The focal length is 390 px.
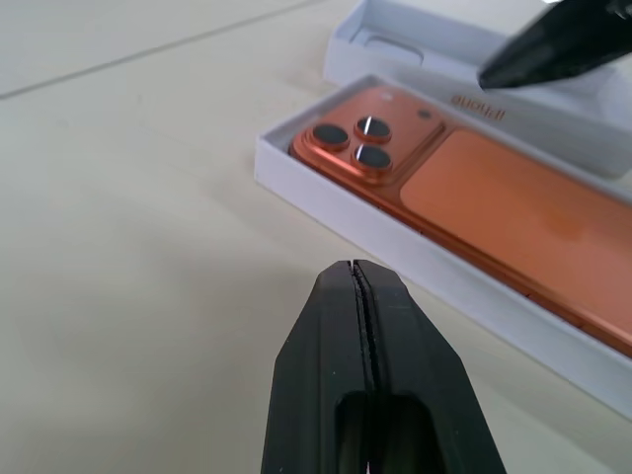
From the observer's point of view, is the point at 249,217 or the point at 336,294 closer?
the point at 336,294

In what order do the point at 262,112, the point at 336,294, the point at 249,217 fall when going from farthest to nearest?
the point at 262,112
the point at 249,217
the point at 336,294

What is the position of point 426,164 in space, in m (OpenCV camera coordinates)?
(0.043, -0.029, 0.151)

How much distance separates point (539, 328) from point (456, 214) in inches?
1.72

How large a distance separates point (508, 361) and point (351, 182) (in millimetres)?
77

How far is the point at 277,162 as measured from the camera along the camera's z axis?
0.473 ft

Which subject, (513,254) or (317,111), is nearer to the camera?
(513,254)

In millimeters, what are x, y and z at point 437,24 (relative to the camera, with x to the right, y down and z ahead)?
(83, -147, 262)

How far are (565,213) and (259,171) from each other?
0.118 metres

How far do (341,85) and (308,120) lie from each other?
0.078 m

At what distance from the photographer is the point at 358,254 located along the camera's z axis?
0.464 feet

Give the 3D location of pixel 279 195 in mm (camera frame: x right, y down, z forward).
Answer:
(-14, -18, 153)

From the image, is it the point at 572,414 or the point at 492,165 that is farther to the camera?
the point at 492,165

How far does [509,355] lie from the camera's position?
0.122 m

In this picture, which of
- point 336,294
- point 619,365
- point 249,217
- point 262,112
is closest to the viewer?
point 336,294

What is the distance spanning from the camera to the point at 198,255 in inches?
5.00

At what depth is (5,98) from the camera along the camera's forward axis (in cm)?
16.7

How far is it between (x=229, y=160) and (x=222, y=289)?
6.5 centimetres

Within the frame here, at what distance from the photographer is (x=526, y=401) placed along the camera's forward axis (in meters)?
0.112

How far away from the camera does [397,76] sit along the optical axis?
0.212 m

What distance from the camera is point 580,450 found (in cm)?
10.5

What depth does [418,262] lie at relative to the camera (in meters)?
0.131
